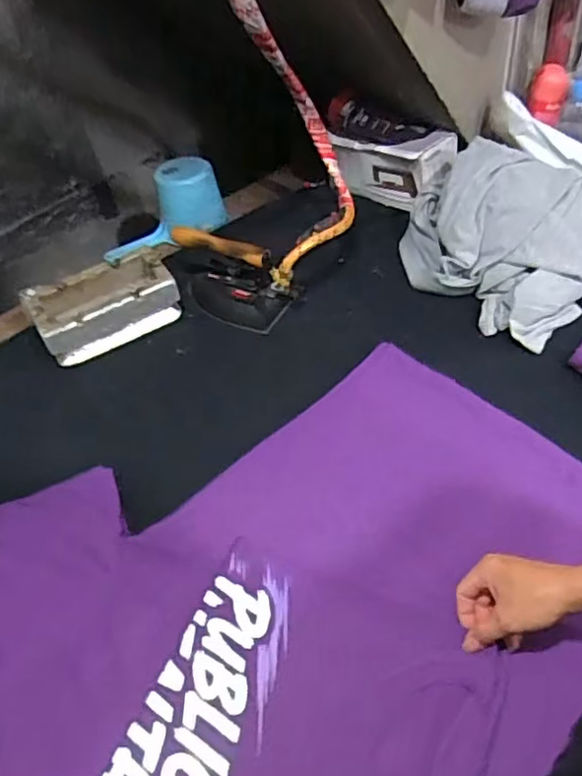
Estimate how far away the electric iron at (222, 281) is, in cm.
105.6
